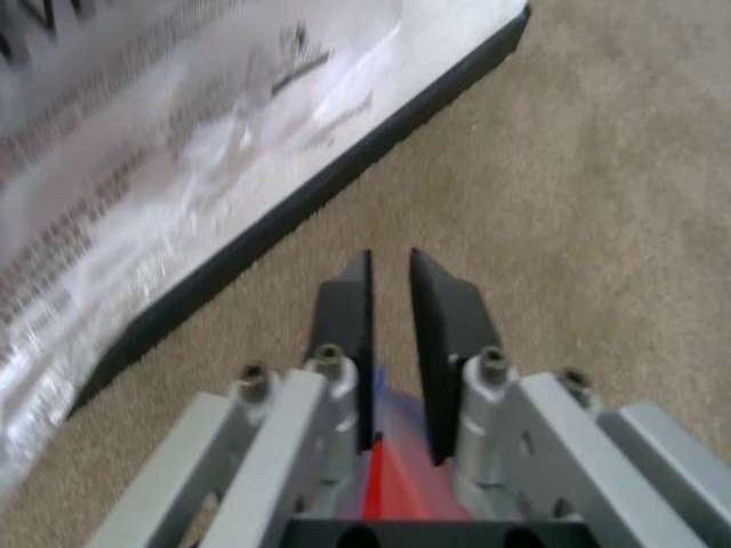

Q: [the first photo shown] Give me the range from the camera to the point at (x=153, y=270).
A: Somewhere near 20.8 cm.
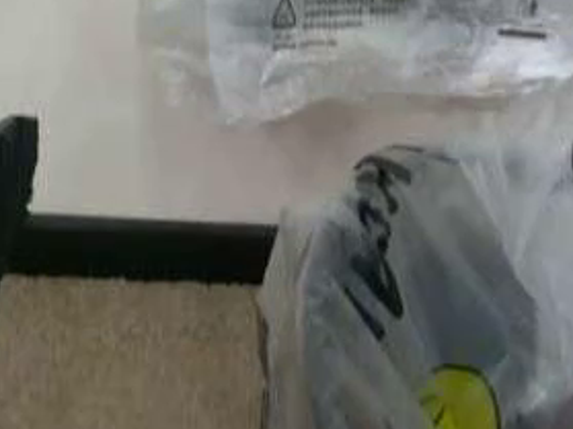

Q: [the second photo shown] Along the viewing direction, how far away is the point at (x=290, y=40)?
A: Its depth is about 44.0 cm.
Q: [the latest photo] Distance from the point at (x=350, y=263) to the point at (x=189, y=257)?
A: It comes to 35.1 cm.
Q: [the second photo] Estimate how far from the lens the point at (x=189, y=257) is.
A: Maybe 61.0 cm.
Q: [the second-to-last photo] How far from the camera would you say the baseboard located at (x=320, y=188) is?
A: 43.2 cm from the camera.
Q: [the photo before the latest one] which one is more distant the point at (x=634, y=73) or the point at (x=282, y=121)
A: It's the point at (x=634, y=73).
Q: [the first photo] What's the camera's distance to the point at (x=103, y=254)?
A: Maybe 18.6 cm.
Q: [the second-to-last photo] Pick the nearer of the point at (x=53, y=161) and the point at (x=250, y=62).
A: The point at (x=53, y=161) is closest.
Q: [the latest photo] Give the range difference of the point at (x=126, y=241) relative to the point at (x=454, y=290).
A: Something like 27.2 cm.
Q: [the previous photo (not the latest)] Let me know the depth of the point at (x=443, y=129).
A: 51.4 cm.
